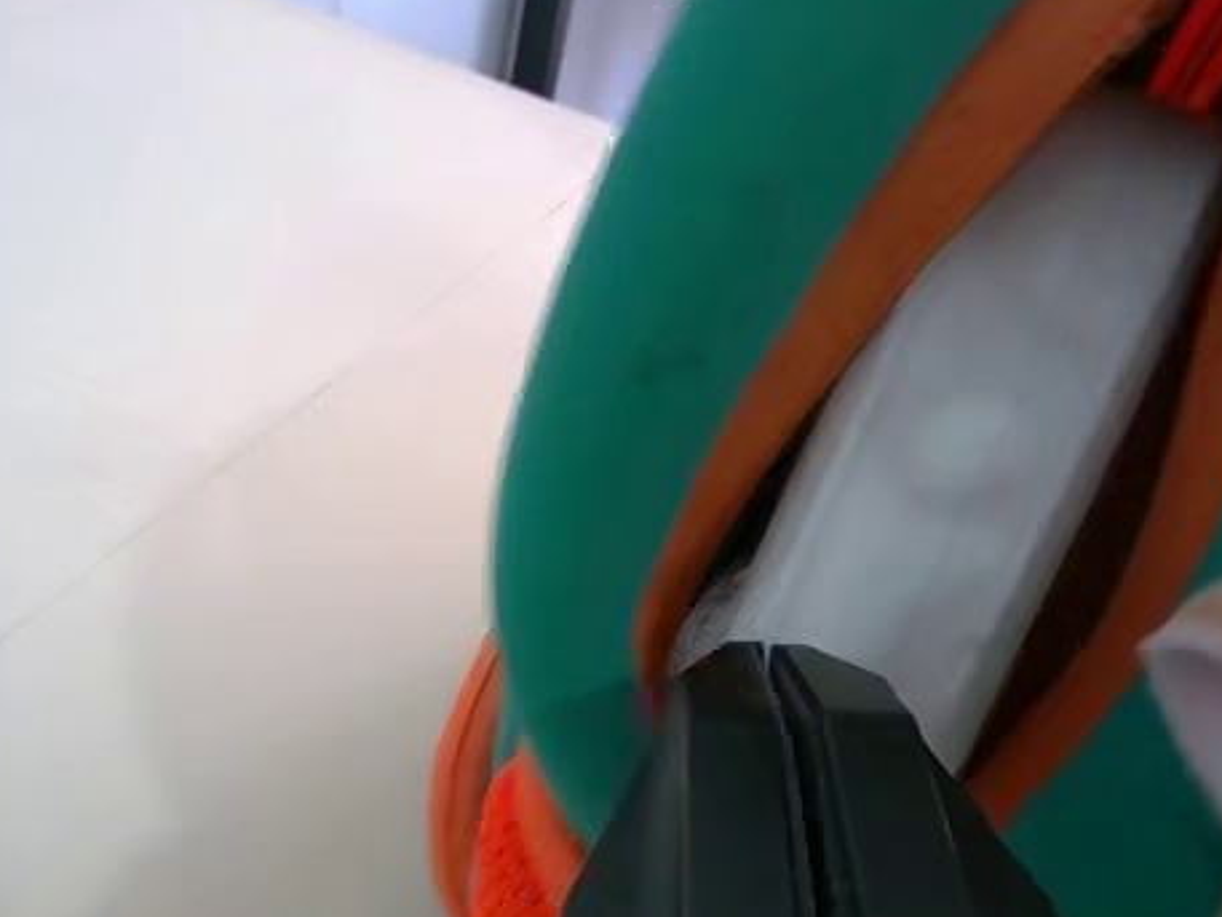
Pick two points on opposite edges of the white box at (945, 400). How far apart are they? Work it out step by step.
True size: about 2.6 cm
Opposite edges: (860, 359), (1103, 476)
Size in the image = sqrt((1103 - 860)^2 + (476 - 359)^2) = 270 px
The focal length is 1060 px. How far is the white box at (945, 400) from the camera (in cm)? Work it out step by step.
Depth = focal length * true size / size in the image = 1060 * 2.6 / 270 = 10.2 cm
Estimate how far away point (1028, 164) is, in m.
0.09
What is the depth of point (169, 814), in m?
0.21
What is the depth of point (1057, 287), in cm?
9.3
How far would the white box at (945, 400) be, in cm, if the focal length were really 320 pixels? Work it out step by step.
Depth = focal length * true size / size in the image = 320 * 2.6 / 270 = 3.1 cm
